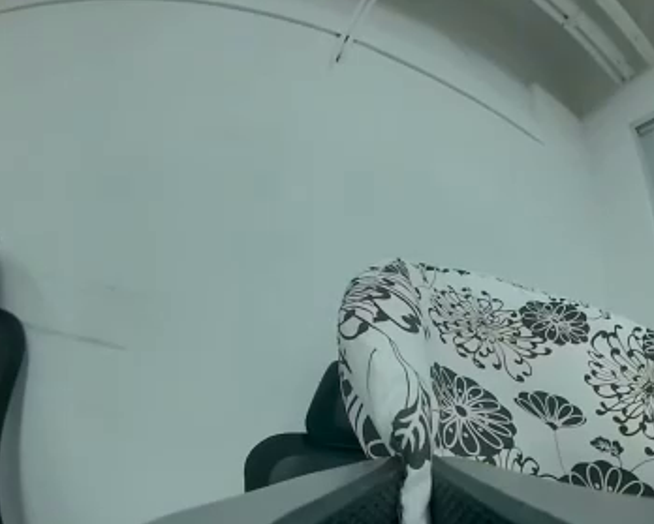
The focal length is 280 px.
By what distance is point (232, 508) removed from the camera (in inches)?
2.44

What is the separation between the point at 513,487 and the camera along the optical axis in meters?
0.051

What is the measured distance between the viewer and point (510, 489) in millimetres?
51

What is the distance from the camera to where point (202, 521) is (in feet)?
0.182

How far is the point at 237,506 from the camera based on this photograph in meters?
0.063

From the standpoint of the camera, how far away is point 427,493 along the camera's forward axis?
0.074 metres

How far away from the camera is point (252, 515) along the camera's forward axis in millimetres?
58

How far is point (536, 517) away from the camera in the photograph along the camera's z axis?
37 millimetres

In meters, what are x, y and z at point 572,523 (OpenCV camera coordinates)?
(0.051, 0.057, 0.030)

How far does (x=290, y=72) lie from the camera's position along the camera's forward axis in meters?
0.404
